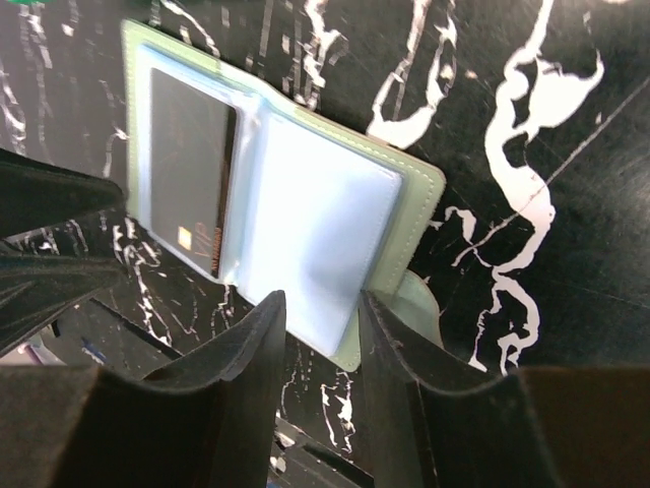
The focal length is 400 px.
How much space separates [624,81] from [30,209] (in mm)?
250

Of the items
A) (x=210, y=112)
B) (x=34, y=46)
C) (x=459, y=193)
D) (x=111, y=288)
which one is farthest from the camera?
(x=111, y=288)

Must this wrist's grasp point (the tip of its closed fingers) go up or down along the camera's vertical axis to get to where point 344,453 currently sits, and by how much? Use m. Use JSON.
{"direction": "down", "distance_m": 0.095}

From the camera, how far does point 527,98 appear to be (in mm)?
109

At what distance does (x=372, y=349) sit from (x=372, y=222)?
0.151ft

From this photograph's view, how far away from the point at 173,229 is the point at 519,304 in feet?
0.531

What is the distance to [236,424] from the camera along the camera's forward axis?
0.071 meters

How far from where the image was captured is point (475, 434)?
0.151 ft

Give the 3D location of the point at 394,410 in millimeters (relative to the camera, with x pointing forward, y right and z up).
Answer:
(80, 14, -33)

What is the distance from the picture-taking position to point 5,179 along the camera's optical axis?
0.187 m

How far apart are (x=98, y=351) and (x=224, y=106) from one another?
0.319 meters

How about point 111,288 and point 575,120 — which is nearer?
point 575,120

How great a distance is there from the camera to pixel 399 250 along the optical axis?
0.141 m

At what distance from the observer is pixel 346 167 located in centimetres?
13.7

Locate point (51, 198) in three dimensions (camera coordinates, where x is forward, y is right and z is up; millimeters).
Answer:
(204, -142, 25)

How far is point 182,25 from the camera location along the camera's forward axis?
0.165 metres

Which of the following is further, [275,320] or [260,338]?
[275,320]

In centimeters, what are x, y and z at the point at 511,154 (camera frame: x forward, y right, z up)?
(11.7, 5.5, 2.8)

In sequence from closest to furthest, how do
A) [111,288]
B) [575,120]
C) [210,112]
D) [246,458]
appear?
[246,458]
[575,120]
[210,112]
[111,288]

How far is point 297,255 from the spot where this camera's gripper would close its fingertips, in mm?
27

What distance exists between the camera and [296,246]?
165 mm

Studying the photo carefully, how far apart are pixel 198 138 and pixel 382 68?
0.083 meters

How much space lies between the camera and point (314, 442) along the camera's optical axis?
0.786ft

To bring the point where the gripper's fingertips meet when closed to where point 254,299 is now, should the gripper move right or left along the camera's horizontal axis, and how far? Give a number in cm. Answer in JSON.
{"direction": "left", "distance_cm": 3.3}

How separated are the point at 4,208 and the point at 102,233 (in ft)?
0.256

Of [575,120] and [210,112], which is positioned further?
[210,112]

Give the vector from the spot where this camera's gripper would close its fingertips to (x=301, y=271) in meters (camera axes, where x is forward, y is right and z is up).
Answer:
(0.020, -0.009, 0.010)
